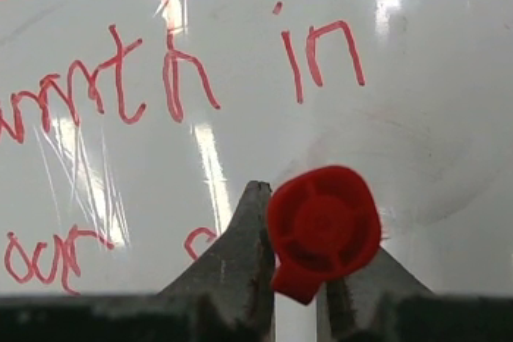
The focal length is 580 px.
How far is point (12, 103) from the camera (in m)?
0.241
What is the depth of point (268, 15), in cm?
21.3
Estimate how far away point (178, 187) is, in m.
0.231
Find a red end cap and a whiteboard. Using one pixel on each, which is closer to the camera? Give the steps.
Red end cap: at (324, 225), depth ≈ 8.0 cm
Whiteboard: at (444, 41), depth ≈ 20.1 cm
Depths: 8.0 < 20.1
Answer: red end cap
